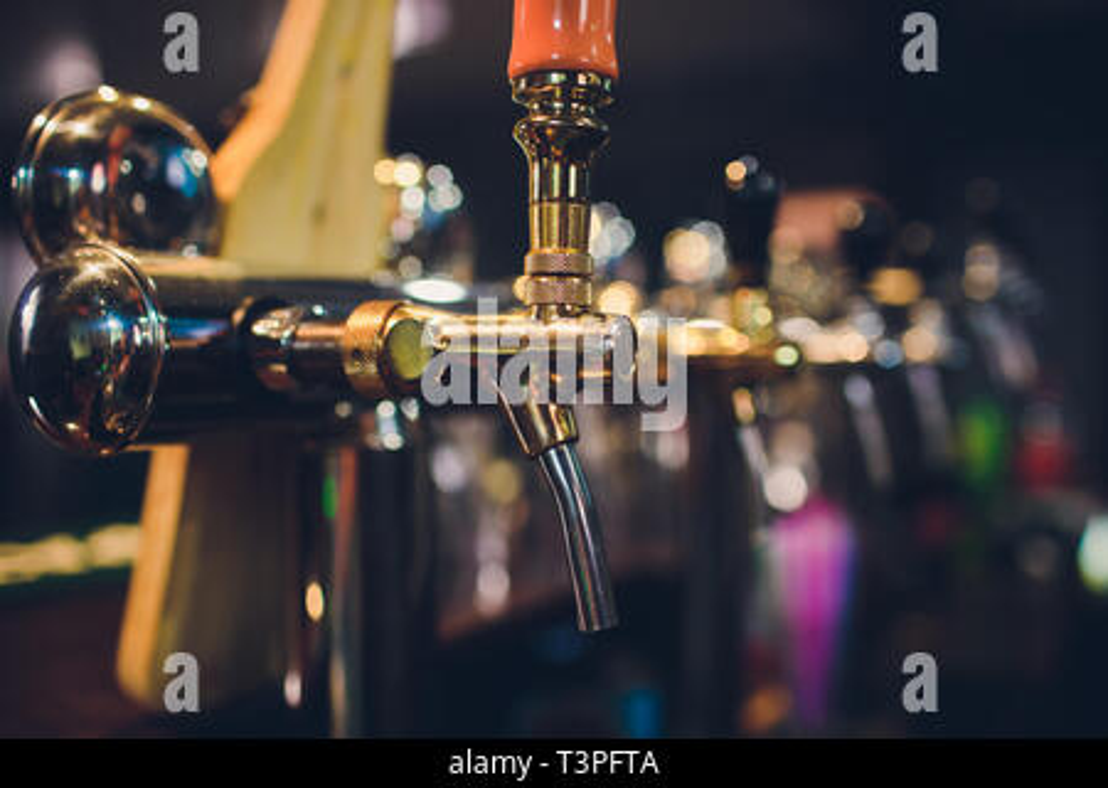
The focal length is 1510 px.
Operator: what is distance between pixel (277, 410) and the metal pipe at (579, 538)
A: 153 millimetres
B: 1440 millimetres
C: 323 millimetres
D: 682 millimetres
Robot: A
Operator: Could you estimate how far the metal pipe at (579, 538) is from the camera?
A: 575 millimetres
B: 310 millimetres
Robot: A
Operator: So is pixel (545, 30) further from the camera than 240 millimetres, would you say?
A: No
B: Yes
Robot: B
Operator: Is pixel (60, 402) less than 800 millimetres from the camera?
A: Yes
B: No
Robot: A
